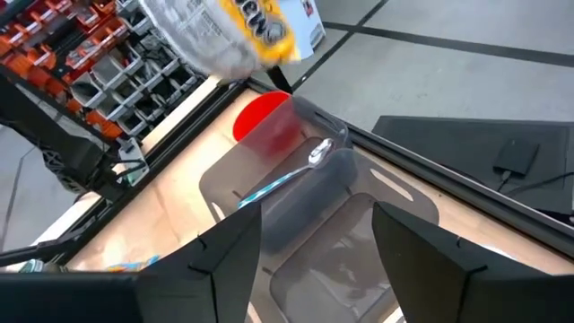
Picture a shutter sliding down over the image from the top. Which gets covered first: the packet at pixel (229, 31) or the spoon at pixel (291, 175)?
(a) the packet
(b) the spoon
a
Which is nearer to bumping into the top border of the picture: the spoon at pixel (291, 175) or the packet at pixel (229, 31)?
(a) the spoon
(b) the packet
b
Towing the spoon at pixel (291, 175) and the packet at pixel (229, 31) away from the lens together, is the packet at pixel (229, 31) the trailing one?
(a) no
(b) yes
b
